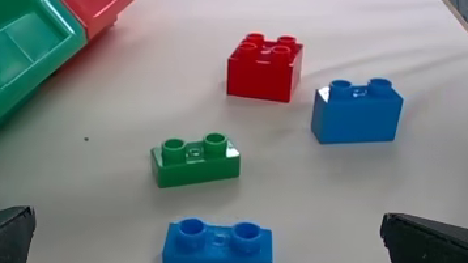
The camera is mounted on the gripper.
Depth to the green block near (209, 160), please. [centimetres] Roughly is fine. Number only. 20
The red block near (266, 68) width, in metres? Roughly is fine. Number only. 0.04
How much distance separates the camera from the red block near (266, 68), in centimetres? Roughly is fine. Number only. 25
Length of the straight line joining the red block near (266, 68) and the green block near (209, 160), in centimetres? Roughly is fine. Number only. 8
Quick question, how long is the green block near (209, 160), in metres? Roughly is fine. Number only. 0.03
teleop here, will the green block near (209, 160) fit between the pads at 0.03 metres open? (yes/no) yes
